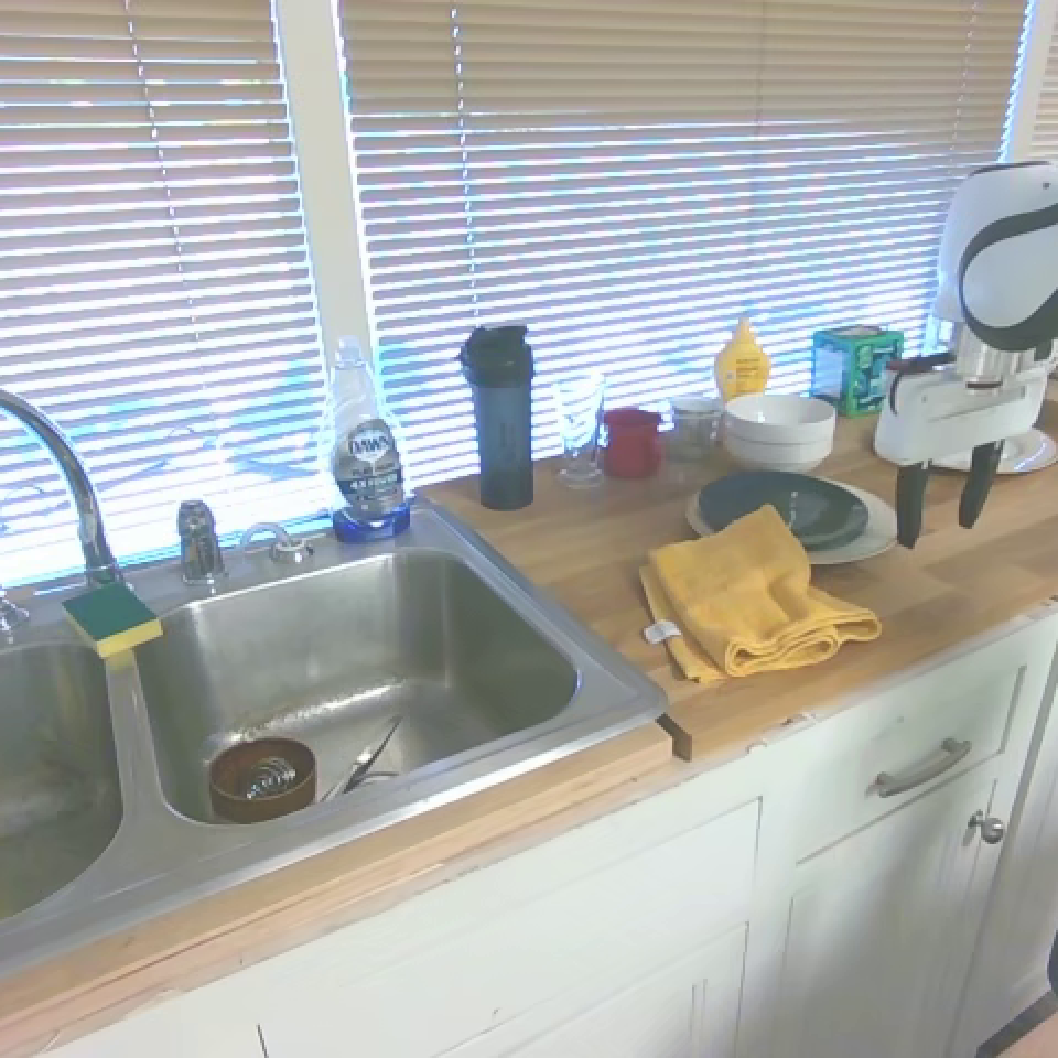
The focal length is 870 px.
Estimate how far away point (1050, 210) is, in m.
0.622
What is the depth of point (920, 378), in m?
0.790
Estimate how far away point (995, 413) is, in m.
0.840
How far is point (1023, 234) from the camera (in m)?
0.634
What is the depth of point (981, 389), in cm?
80.0
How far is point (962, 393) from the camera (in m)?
0.805
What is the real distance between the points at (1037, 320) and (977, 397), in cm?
18.9
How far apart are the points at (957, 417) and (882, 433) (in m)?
0.076
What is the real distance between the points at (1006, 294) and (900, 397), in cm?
15.3
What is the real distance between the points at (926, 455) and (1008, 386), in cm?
11.5
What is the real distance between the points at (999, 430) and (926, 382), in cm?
13.1
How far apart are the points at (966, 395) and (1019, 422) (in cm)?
9.4
